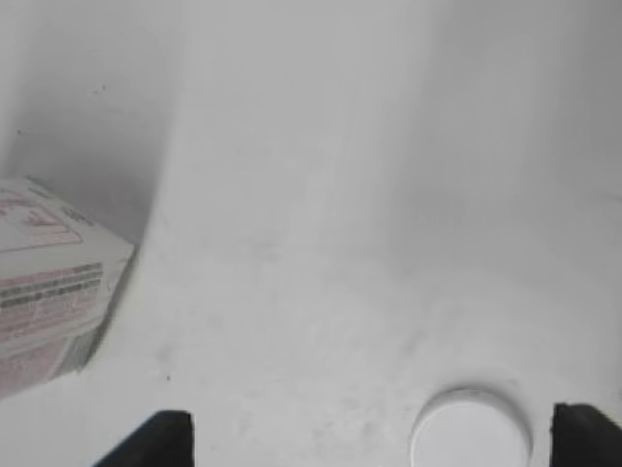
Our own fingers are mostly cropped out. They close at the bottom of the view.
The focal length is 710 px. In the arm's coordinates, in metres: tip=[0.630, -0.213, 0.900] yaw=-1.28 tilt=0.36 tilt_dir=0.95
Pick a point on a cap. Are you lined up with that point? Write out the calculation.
Cap: pixel (470, 448)
Where the gripper would land: (447, 336)
Offset right in the picture ≈ 0.008 m
Offset up in the picture ≈ -0.036 m
Picture right, in the arm's axes = (cos(yaw), sin(yaw)) = (cos(-1.28), sin(-1.28)) = (0.287, -0.958)
Picture up, in the arm's axes = (-sin(yaw), cos(yaw)) = (0.958, 0.287)
Move = offset right · picture right + offset up · picture up = 0.008 · (0.287, -0.958) + (-0.036) · (0.958, 0.287) = (-0.032, -0.018) m
Goal = tip + move = (0.630, -0.213) + (-0.032, -0.018) = (0.598, -0.231) m
Distance to move = √((-0.032)² + (-0.018)²) = 0.037 m
Lined up (within 0.02 m)? 0.037 ≥ 0.02, so no
